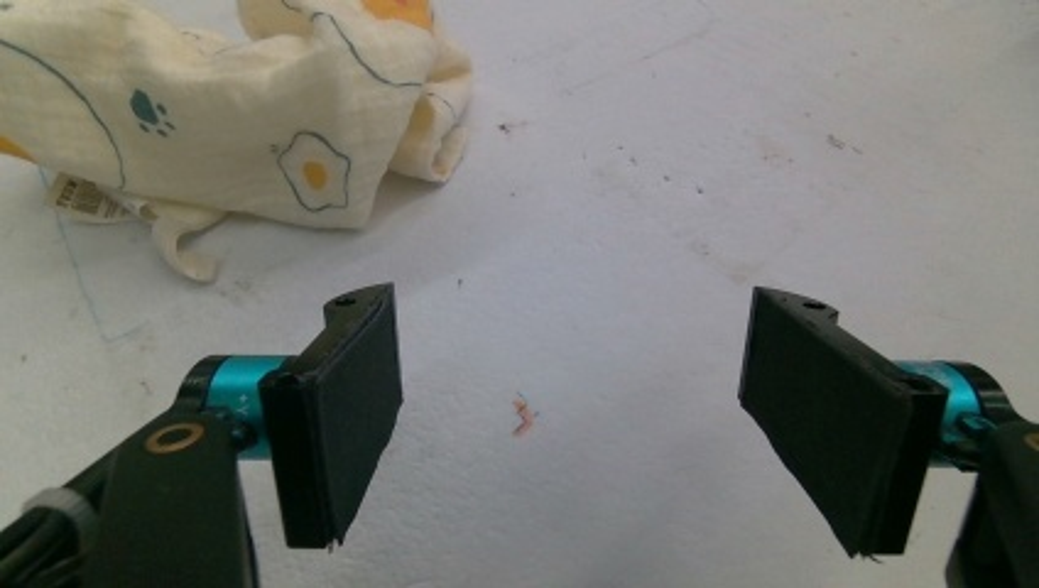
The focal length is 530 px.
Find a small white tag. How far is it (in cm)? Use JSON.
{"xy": [77, 199], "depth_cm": 20.2}
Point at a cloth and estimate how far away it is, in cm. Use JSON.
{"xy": [211, 128], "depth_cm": 16.4}
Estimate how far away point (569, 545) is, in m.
0.135
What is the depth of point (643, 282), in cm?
18.6
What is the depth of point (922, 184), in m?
0.219
